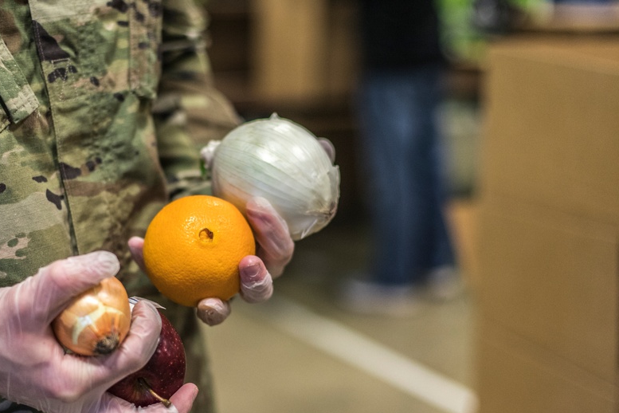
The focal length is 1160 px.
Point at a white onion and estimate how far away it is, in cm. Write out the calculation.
Pixel: (276, 171)
Opposite edges: (213, 141), (337, 202)
Apparent span = sqrt((337 - 213)^2 + (202 - 141)^2) = 138 px
True span: about 10.0 cm
Depth = focal length * true span / apparent span = 1160 * 10.0 / 138 = 84.1 cm
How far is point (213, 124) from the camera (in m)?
0.989
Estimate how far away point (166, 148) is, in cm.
96.7
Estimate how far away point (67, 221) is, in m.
0.824
